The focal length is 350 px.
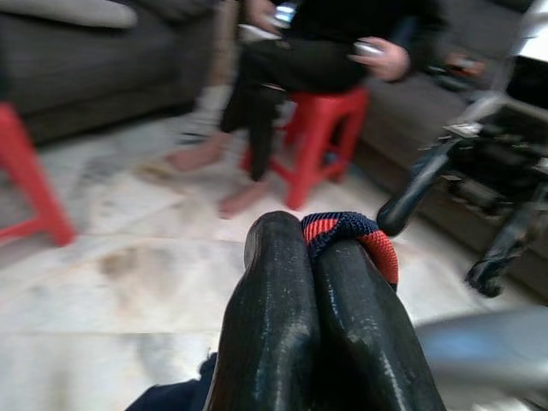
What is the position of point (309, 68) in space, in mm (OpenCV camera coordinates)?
(88, -375, 954)

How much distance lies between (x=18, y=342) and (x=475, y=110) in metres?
1.021

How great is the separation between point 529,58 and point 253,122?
894 millimetres

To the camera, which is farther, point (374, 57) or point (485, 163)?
point (374, 57)

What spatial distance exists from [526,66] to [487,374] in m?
0.247

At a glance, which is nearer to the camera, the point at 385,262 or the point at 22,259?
the point at 385,262

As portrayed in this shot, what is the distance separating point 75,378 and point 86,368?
1.02 inches

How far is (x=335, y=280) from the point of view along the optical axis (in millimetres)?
64

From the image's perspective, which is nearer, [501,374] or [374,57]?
[501,374]

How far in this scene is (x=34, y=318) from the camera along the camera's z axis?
33.23 inches

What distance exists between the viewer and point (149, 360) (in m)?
0.837

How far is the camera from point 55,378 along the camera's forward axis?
0.784 meters

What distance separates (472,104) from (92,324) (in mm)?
946

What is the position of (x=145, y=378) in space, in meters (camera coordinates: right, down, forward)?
(-0.314, 0.412, 0.813)

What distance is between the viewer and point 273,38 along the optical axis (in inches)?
36.53

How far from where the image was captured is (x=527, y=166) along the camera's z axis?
0.631 feet

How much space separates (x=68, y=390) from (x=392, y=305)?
954mm

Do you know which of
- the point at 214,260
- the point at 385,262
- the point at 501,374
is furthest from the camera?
the point at 214,260

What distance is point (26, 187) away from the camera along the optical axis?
84.4 centimetres

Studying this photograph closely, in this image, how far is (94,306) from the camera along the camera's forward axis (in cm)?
89.1

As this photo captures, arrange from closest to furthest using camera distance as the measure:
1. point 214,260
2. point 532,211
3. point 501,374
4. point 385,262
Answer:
point 385,262
point 532,211
point 501,374
point 214,260

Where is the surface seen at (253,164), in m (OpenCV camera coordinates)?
(-0.082, -0.132, 1.152)

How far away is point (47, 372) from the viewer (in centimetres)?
78.8
